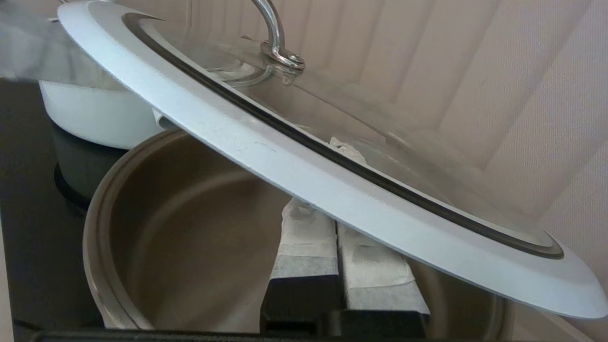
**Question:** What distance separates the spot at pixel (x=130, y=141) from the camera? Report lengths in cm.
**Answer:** about 42.5 cm

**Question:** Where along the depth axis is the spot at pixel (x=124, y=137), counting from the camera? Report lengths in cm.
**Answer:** about 42.0 cm

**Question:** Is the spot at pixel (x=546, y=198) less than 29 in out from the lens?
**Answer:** yes

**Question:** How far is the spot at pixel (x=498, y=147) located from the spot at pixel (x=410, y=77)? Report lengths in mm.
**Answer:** about 145 mm

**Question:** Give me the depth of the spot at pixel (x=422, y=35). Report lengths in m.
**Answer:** about 0.394 m

